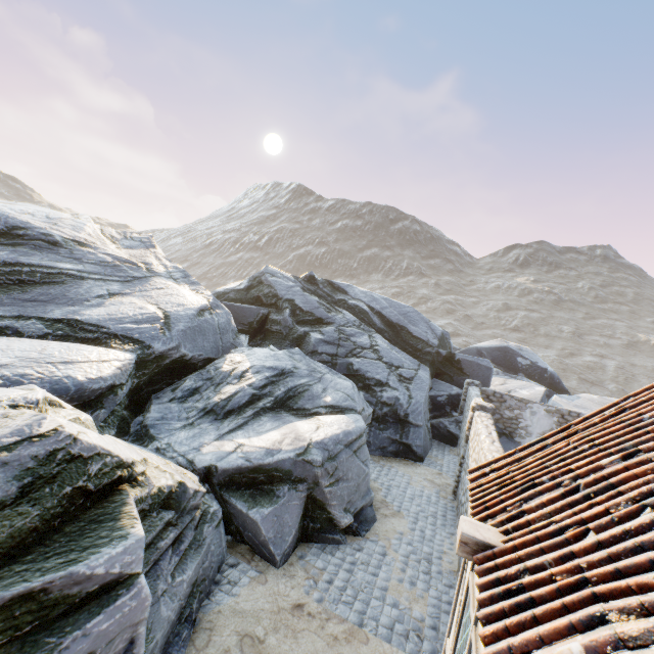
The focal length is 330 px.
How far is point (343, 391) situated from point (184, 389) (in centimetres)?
494

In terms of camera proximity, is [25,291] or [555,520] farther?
[25,291]

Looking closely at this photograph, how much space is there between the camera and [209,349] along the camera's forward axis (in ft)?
35.9

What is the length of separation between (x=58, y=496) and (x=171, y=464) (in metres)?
3.13

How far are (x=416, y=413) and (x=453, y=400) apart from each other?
4647 mm

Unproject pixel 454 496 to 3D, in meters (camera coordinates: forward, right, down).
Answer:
(10.74, 4.18, 5.56)

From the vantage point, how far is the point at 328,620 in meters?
5.61

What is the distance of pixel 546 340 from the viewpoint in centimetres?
5509

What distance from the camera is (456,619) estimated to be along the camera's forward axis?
13.7 ft

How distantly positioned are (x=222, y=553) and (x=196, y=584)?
884 millimetres

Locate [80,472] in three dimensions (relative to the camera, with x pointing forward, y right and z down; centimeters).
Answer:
(360, -272, 160)

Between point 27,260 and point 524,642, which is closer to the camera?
point 524,642

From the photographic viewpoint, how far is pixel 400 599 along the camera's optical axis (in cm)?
634

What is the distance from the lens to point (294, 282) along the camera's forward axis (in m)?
18.8

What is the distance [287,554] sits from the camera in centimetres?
669

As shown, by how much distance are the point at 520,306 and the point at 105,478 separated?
263 ft

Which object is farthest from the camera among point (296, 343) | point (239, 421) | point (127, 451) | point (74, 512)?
point (296, 343)

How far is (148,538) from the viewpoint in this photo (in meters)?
4.45

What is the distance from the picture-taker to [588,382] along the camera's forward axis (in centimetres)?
4106

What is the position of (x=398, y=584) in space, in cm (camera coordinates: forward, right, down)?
(671, 146, 527)

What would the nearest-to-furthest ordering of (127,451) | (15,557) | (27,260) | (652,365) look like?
(15,557)
(127,451)
(27,260)
(652,365)

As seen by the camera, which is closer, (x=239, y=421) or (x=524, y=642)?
(x=524, y=642)

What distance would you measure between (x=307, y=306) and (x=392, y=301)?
259 inches
